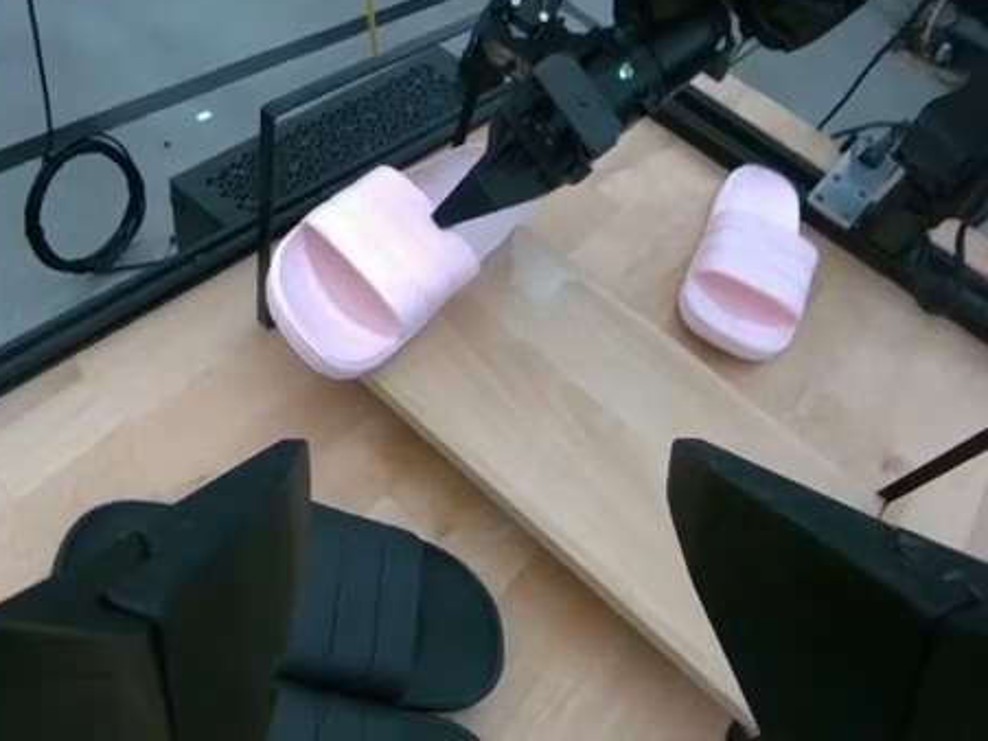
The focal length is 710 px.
Looking at the gripper, is the black slides near [362, 621] off to its left or its right? -> left
Determine if the end effector, advanced 8 centimeters along its pointing direction, would still be short of the black slides near [362, 621]. Return a boolean. -> true
In the tool frame, where vertically is the black slides near [362, 621] compared with the gripper's line of pointing (cm)? -> down by 19.1 centimeters
